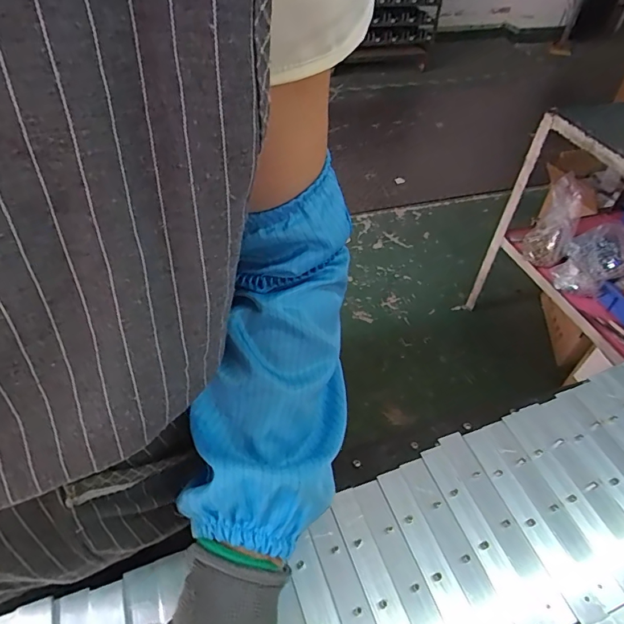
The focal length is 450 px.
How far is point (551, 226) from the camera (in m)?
1.304
